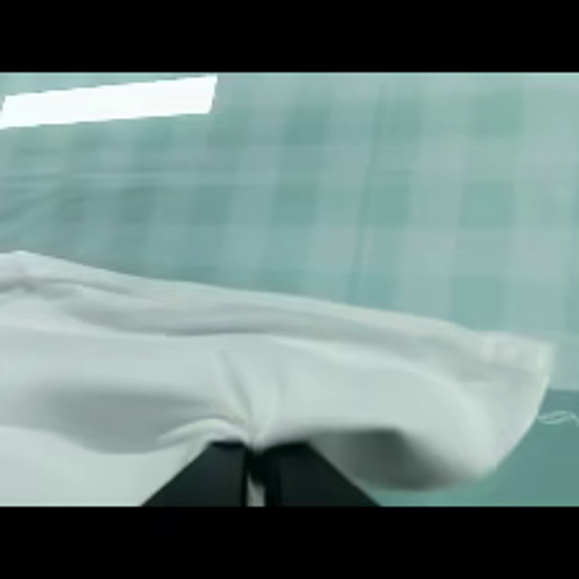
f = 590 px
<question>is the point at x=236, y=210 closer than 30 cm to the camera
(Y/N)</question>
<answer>N.</answer>
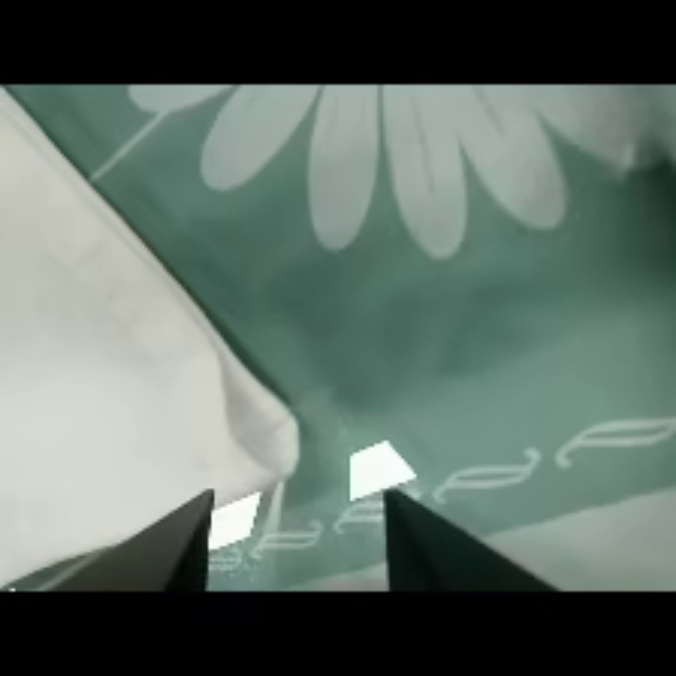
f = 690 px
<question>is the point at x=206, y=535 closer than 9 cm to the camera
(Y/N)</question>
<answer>N.</answer>
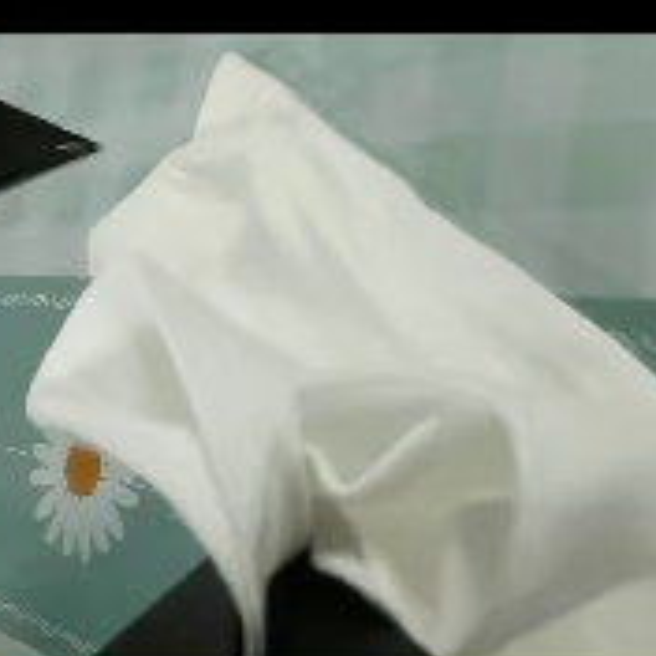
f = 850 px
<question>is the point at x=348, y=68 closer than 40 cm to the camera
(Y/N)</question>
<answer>N.</answer>
